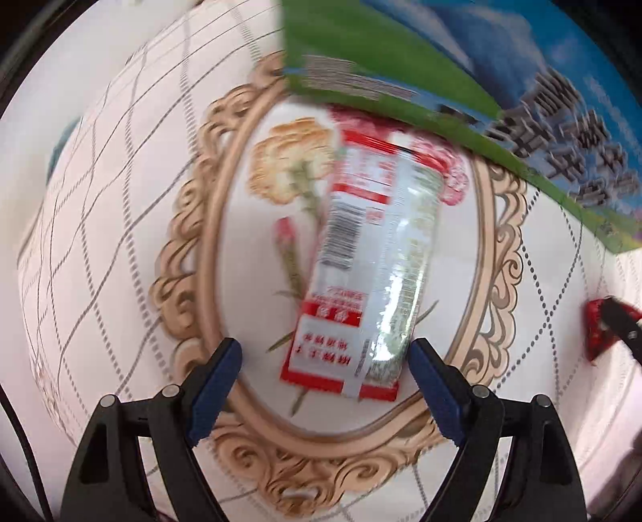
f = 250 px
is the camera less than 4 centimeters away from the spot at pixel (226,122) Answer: nope
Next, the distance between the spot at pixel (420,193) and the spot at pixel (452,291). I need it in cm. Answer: About 4.7 centimeters.
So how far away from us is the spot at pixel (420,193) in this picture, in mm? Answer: Approximately 102 millimeters.
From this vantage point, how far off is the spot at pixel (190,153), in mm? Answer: It's about 104 millimeters away.
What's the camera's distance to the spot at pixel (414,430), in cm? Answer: The camera is 10.1 centimeters from the spot at pixel (414,430).
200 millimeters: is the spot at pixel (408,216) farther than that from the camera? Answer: nope
